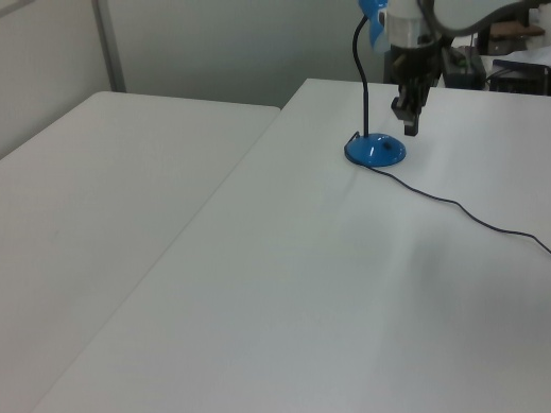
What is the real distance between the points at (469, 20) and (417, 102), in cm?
23.8
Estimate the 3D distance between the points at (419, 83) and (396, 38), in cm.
10.6
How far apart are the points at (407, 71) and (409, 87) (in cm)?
2.7
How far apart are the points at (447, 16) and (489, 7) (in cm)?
5.5
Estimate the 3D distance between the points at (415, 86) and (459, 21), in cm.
21.1
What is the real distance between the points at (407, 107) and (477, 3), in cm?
23.9
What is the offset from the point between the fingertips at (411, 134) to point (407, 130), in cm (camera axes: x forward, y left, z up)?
-1.7, 1.1, 0.4
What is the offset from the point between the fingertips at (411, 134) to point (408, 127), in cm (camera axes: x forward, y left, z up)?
-2.1, 1.0, 0.7
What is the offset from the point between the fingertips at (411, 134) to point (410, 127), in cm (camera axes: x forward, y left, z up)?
-2.4, 0.7, 0.7
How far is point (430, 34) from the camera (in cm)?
100.6
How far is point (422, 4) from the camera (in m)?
0.975
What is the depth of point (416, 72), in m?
1.051
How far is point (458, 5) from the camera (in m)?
0.862
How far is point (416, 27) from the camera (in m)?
0.995
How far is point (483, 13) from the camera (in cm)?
86.3
